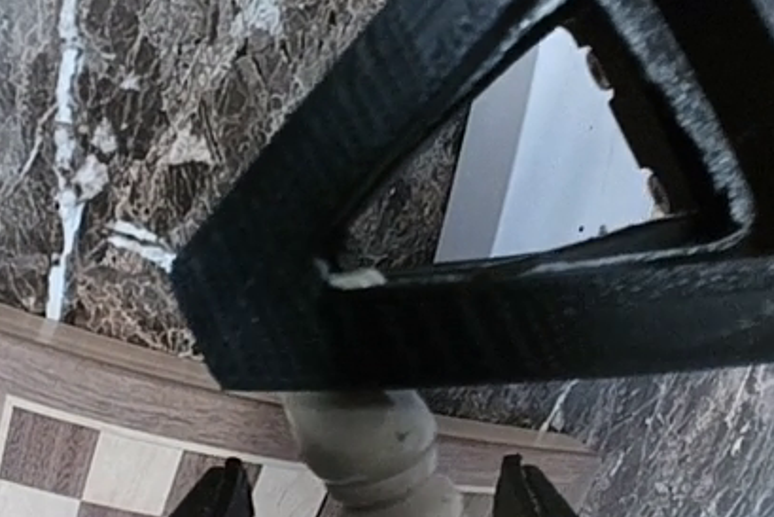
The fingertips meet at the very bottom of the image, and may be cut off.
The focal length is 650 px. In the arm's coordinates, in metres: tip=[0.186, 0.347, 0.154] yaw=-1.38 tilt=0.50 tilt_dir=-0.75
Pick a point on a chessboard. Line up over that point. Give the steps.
Chessboard: at (74, 436)
Going straight down, the gripper lands at: (210, 260)
Offset right in the picture ≈ -0.055 m
Offset up in the picture ≈ -0.049 m
Picture right, in the arm's axes = (cos(yaw), sin(yaw)) = (cos(-1.38), sin(-1.38)) = (0.190, -0.982)
Picture up, in the arm's axes = (-sin(yaw), cos(yaw)) = (0.982, 0.190)
Move = offset right × picture right + offset up × picture up = -0.055 × (0.190, -0.982) + (-0.049) × (0.982, 0.190) = (-0.059, 0.045) m
New position = tip + move = (0.186, 0.347) + (-0.059, 0.045) = (0.127, 0.392) m
Length of the move = √((-0.059)² + 0.045²) = 0.074 m
Lined up before the move (within 0.02 m)? 0.074 ≥ 0.02, so no
